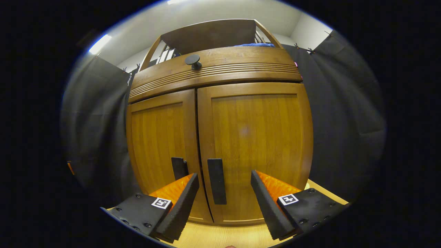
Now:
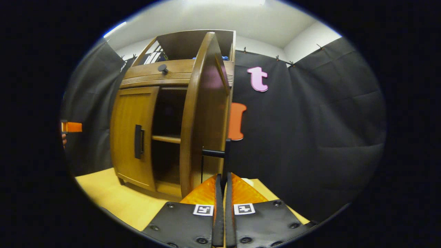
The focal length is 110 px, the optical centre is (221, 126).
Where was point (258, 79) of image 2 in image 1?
hidden
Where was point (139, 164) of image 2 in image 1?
hidden
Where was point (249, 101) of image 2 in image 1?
hidden
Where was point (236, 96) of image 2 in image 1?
hidden
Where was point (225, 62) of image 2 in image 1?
[273, 49]
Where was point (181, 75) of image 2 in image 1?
[226, 68]
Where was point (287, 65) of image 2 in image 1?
[308, 52]
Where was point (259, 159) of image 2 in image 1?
hidden
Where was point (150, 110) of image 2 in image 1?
[190, 128]
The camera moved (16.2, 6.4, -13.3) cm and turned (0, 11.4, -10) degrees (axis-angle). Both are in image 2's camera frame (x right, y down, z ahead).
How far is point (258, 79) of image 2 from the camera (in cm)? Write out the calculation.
In image 1: hidden, so can't triangulate
Estimated depth ~ 90.0 cm
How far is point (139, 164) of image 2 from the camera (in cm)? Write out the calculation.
In image 1: hidden, so can't triangulate
Estimated depth ~ 35.9 cm
